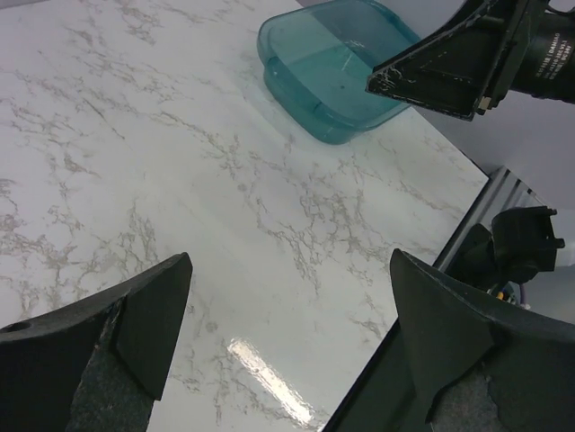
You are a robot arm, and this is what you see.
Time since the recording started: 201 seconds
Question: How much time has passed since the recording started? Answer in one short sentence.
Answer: 201 seconds have passed since the recording started.

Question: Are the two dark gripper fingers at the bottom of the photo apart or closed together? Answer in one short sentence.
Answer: The two gripper fingers are apart.

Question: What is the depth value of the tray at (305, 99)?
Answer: about 20.2 in

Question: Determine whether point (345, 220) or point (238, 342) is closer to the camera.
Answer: point (238, 342)

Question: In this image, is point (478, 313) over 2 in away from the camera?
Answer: yes

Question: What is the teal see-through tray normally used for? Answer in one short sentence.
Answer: It is used for holding or storing small items.

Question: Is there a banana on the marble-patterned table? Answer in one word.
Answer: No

